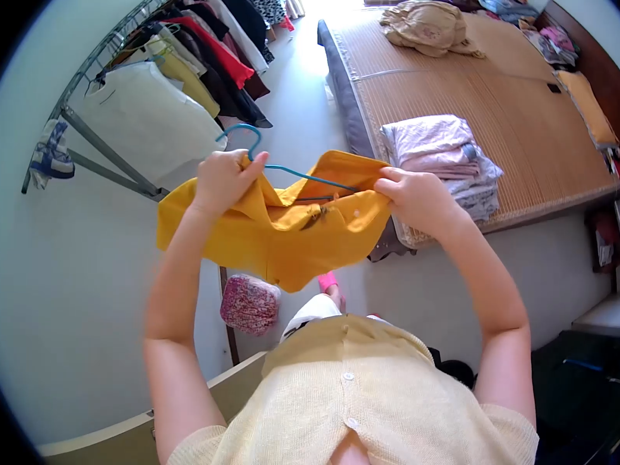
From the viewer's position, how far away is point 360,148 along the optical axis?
3.167ft

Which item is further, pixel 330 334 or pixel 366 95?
pixel 366 95

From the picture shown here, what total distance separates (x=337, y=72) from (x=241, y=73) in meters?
0.540

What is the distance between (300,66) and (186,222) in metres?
2.369

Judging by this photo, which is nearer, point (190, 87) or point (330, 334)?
point (330, 334)

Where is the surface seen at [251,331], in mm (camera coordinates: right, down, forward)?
(-310, 509, 1144)

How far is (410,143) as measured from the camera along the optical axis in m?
0.738

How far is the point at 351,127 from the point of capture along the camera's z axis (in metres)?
1.006

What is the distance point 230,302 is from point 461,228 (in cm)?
118.2

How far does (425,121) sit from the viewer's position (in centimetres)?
76.0

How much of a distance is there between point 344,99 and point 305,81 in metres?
1.236

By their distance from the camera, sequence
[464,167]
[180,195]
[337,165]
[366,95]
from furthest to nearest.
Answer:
[366,95] → [464,167] → [337,165] → [180,195]

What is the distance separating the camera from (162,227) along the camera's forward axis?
1.419 ft

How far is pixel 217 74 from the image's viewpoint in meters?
0.733

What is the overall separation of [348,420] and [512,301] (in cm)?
26.3

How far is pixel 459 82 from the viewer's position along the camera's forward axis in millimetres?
899

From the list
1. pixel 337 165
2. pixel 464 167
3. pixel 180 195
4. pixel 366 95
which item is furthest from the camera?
pixel 366 95

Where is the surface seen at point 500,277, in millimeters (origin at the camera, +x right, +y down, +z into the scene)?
(252, 61, 240)

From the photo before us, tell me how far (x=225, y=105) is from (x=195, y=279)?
84.3cm

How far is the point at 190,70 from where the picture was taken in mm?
623

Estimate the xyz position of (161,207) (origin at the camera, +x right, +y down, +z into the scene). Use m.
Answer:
(-0.294, -0.048, 0.404)

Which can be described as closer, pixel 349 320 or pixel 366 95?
pixel 349 320

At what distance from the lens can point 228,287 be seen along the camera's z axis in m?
1.230
